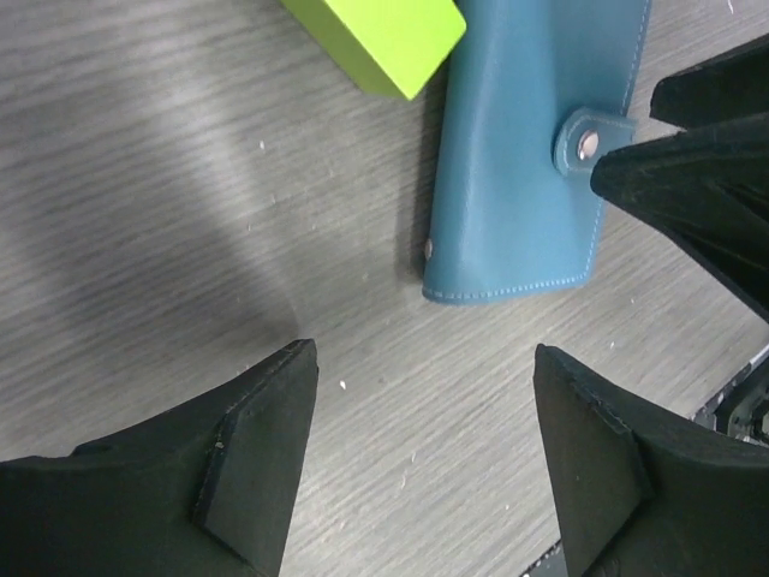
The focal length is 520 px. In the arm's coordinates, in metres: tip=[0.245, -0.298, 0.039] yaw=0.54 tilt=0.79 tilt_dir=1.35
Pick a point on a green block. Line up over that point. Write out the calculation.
Green block: at (388, 39)
Where the gripper would land: (376, 324)
Offset right in the picture ≈ -0.009 m (measured parallel to the ground, though from here the point appears right of the landing spot)
Offset up in the picture ≈ 0.081 m
Picture right, in the arm's axes = (cos(yaw), sin(yaw)) = (cos(0.54), sin(0.54)) = (0.858, 0.514)
Picture up, in the arm's axes = (-sin(yaw), cos(yaw)) = (-0.514, 0.858)
Move = offset right · picture right + offset up · picture up = -0.009 · (0.858, 0.514) + 0.081 · (-0.514, 0.858) = (-0.049, 0.065) m
Goal = tip + move = (0.245, -0.298) + (-0.049, 0.065) = (0.196, -0.233) m
Distance to move = √((-0.049)² + 0.065²) = 0.081 m
Already lined up (within 0.02 m)? 0.081 ≥ 0.02, so no
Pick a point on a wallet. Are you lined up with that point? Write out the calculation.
Wallet: at (547, 54)
Where the gripper would land: (376, 324)
Offset right in the picture ≈ 0.049 m
Offset up in the picture ≈ 0.081 m
Picture right, in the arm's axes = (cos(yaw), sin(yaw)) = (cos(0.54), sin(0.54)) = (0.858, 0.514)
Picture up, in the arm's axes = (-sin(yaw), cos(yaw)) = (-0.514, 0.858)
Move = offset right · picture right + offset up · picture up = 0.049 · (0.858, 0.514) + 0.081 · (-0.514, 0.858) = (0.000, 0.095) m
Goal = tip + move = (0.245, -0.298) + (0.000, 0.095) = (0.245, -0.203) m
Distance to move = √(0.000² + 0.095²) = 0.095 m
Lined up (within 0.02 m)? 0.095 ≥ 0.02, so no
